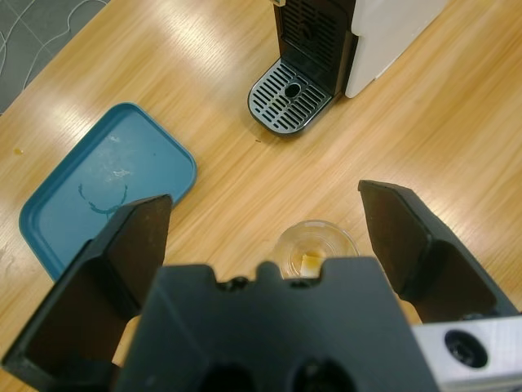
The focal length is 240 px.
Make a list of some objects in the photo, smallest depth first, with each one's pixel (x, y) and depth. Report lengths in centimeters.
- black coffee machine: [329, 49], 22.3 cm
- blue plastic tray: [126, 157], 33.1 cm

